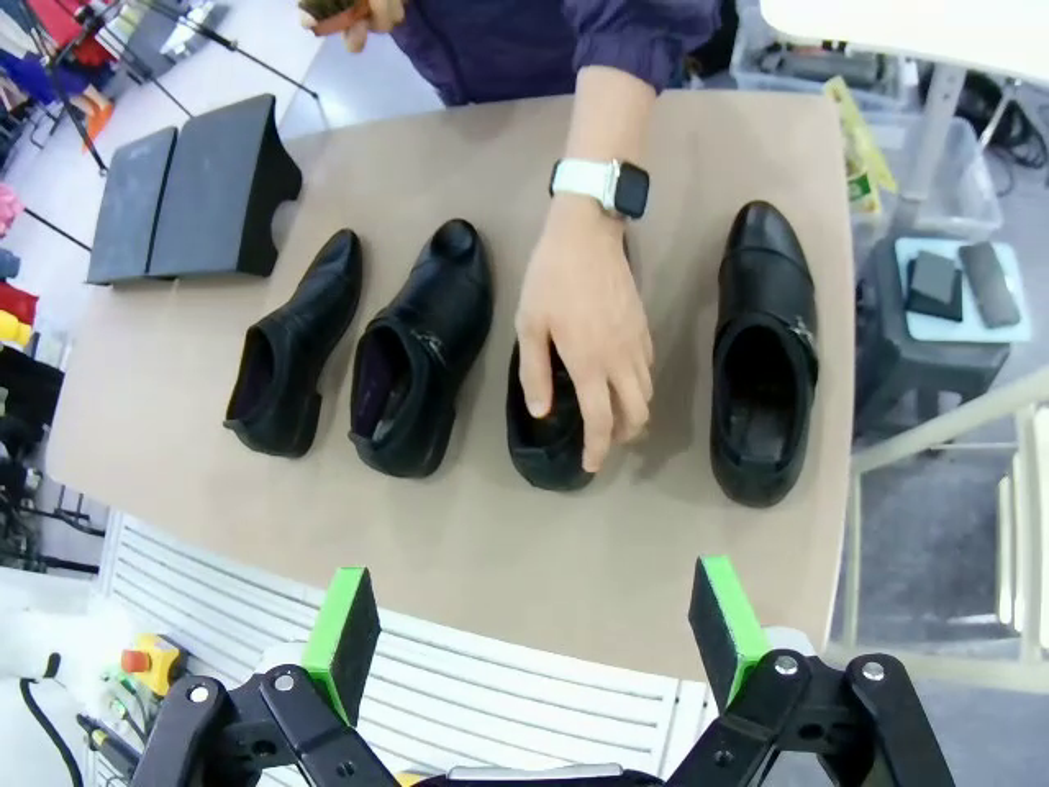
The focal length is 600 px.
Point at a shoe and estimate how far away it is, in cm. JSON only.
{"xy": [420, 345], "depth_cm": 50.9}
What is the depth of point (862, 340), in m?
1.003
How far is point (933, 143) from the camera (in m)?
0.763
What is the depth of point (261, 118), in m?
0.660
